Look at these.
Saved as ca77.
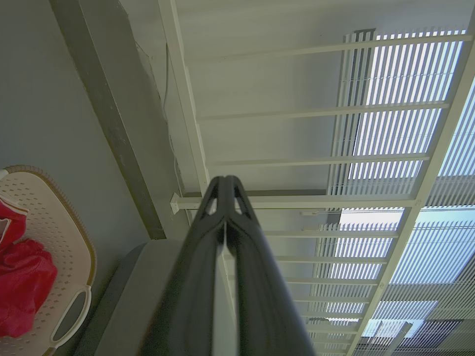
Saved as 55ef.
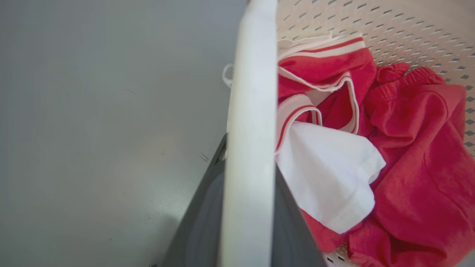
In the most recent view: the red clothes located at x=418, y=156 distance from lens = 13 centimetres
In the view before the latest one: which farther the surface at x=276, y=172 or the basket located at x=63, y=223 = The surface at x=276, y=172
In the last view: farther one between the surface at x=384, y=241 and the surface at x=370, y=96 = The surface at x=370, y=96
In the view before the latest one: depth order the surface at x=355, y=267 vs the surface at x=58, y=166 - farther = The surface at x=355, y=267
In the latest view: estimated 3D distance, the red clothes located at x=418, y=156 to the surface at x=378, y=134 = 3 centimetres
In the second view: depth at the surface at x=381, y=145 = 14 centimetres
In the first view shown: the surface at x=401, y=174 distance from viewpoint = 102 centimetres
